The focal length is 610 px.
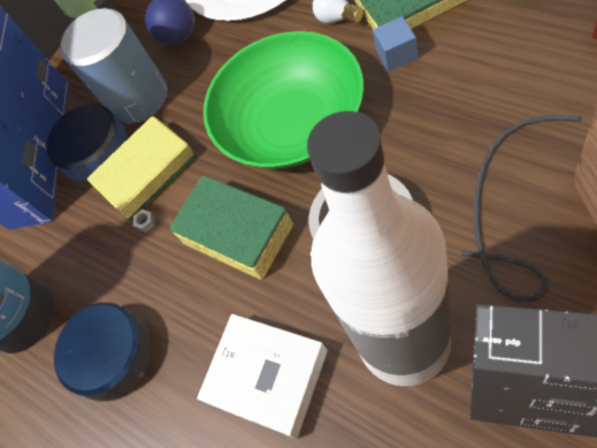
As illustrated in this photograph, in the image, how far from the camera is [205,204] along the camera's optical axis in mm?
572

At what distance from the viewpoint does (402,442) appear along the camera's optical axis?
475 mm

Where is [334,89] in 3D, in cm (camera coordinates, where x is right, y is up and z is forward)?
(3.6, 13.9, 62.7)

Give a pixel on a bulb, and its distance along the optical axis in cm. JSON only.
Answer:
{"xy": [335, 7], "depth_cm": 65.1}

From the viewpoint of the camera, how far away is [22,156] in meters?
0.617

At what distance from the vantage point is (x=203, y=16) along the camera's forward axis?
0.735 meters

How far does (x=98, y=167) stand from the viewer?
2.117ft

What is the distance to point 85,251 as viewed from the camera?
624mm

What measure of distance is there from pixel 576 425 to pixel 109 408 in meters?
0.380

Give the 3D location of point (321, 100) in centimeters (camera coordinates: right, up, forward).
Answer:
(2.4, 12.9, 63.1)

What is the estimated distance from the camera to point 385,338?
367mm

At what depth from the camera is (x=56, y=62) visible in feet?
2.505

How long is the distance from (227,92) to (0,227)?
11.70 inches
